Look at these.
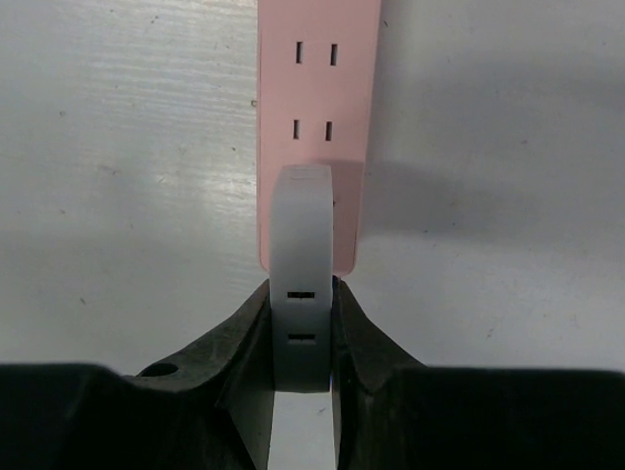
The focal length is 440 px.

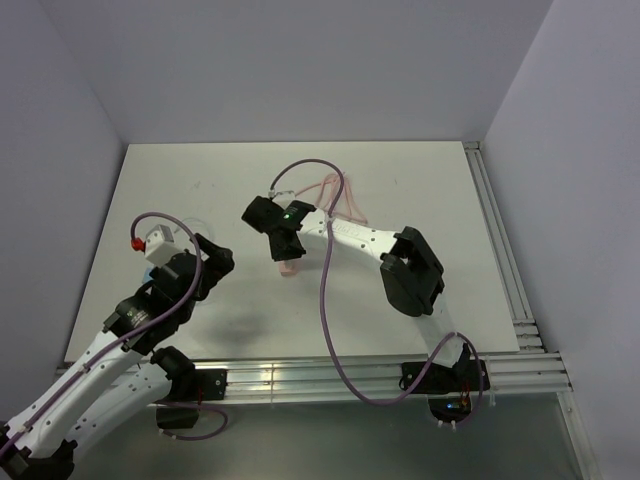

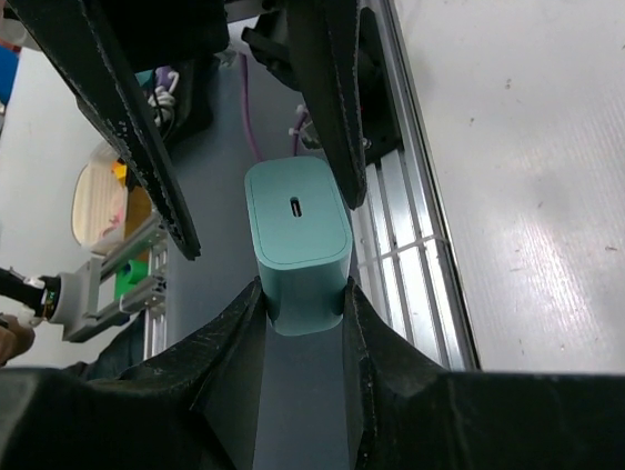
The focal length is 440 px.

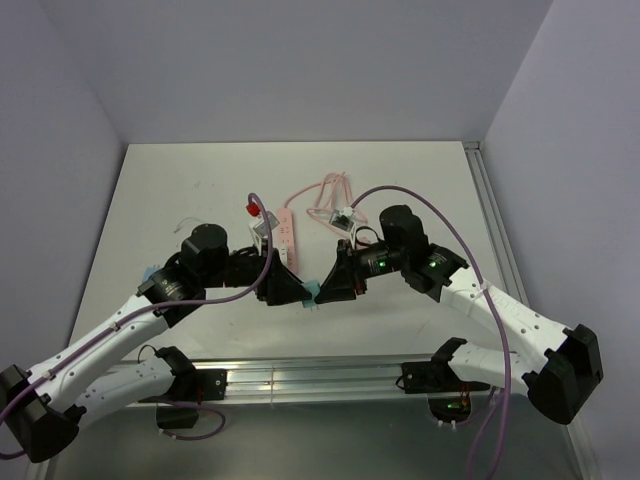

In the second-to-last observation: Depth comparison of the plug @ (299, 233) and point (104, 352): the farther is point (104, 352).
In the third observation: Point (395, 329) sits 39.7 cm from the camera.
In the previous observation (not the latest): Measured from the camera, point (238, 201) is 64.7 cm away.
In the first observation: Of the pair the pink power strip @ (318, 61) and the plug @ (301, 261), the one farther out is the pink power strip.
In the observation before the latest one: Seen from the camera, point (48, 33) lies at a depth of 10.5 cm.
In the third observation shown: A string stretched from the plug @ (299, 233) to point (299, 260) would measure 0.9 cm.
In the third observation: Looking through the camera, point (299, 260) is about 11.9 cm away.
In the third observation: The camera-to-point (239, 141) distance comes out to 68.6 cm.
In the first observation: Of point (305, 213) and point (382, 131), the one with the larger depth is point (382, 131).
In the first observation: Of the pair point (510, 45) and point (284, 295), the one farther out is point (510, 45).
